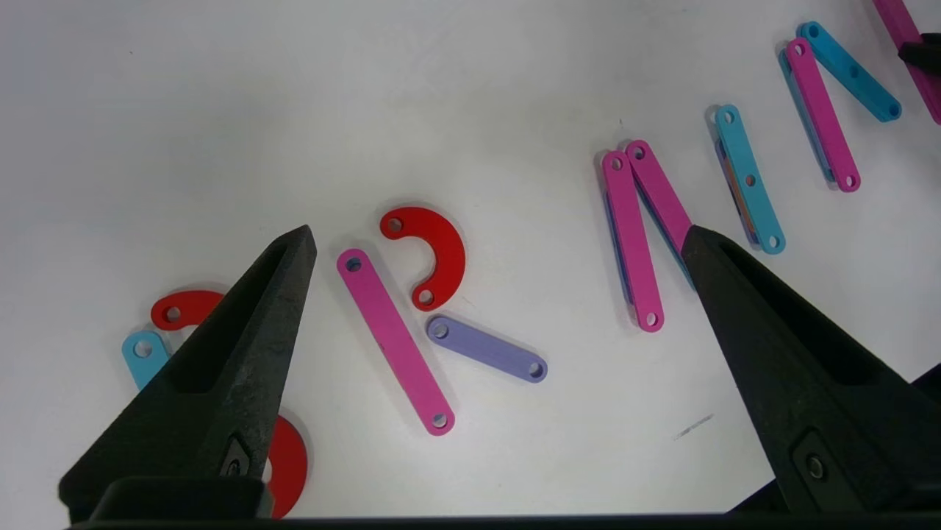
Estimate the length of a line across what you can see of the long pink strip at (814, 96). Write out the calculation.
Actual span ≈ 12.9 cm
Edges: (793, 40), (851, 191)
Span in pixels = √((851 - 793)² + (191 - 40)²) = 162 px
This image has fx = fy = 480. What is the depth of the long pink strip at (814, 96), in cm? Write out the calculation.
Depth = focal length × actual span / span in pixels = 480 × 12.9 / 162 = 38.2 cm
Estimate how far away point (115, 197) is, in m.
0.272
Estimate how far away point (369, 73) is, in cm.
30.5
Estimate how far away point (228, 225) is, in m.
0.285
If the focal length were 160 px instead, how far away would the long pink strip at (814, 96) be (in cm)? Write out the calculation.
Depth = focal length × actual span / span in pixels = 160 × 12.9 / 162 = 12.7 cm
